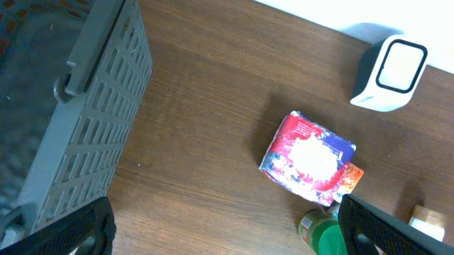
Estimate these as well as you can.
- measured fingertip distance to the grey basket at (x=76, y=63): 15.5 cm
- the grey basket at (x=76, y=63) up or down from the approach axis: up
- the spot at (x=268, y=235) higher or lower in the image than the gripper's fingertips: lower
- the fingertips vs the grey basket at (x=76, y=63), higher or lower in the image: lower
